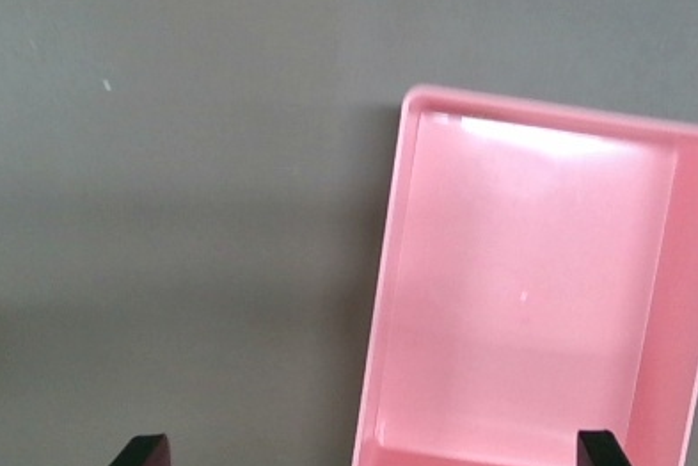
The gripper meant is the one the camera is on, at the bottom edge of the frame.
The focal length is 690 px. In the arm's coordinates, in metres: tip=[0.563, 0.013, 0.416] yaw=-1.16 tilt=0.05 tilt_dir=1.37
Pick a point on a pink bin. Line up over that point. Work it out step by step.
Pink bin: at (555, 235)
Where the gripper would land: (422, 220)
Error right in the picture: about 0.110 m
Error up in the picture: about -0.014 m
Picture right, in the arm's axes = (cos(yaw), sin(yaw)) = (cos(-1.16), sin(-1.16)) = (0.399, -0.917)
Picture up, in the arm's axes = (-sin(yaw), cos(yaw)) = (0.917, 0.399)
Move = error right * picture right + error up * picture up = 0.110 * (0.399, -0.917) + (-0.014) * (0.917, 0.399) = (0.031, -0.106) m
Target = tip + move = (0.563, 0.013) + (0.031, -0.106) = (0.594, -0.093) m
Length of the move = sqrt(0.031^2 + (-0.106)^2) = 0.110 m
Lined up already (within 0.02 m)? 0.110 >= 0.02, so no
